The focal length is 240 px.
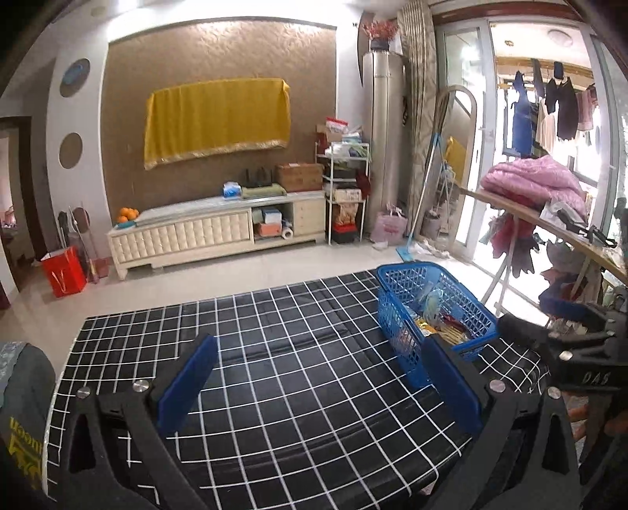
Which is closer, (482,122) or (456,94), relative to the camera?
(482,122)

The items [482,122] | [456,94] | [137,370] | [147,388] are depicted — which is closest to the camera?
[147,388]

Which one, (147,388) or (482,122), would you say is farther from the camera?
(482,122)

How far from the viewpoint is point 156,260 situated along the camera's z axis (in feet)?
4.933

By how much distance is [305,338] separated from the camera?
49.9 centimetres

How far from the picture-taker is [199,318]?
1.758ft

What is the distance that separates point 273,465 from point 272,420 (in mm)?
82

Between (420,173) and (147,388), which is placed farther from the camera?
(420,173)

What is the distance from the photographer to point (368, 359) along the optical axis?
446 millimetres

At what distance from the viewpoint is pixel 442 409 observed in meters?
0.325

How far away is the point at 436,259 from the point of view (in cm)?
179.5

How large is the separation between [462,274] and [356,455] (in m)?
1.697

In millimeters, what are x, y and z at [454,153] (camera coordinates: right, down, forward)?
(1766, -1415, 2521)

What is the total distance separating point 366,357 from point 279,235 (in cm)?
152.8

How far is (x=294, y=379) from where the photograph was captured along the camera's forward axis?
40.3cm

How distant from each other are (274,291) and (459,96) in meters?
2.320

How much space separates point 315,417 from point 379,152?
196.7cm

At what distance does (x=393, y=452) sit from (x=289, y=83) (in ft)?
7.425

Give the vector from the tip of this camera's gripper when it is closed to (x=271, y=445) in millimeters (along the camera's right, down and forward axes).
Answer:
(-70, 243, 152)

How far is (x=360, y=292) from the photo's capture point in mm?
652

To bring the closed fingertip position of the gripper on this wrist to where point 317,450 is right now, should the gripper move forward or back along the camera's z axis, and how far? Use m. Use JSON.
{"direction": "forward", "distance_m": 0.148}

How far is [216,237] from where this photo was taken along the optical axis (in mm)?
1646

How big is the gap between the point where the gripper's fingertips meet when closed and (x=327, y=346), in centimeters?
37.5

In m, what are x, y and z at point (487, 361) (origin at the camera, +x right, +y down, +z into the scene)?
(0.377, 0.218, 0.404)

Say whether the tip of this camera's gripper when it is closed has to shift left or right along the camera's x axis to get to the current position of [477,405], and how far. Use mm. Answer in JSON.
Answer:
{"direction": "right", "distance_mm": 54}

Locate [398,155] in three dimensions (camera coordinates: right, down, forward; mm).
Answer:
(704, -933, 1863)

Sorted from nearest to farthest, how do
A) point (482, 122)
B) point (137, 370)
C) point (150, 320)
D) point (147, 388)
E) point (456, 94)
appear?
point (147, 388)
point (137, 370)
point (150, 320)
point (482, 122)
point (456, 94)
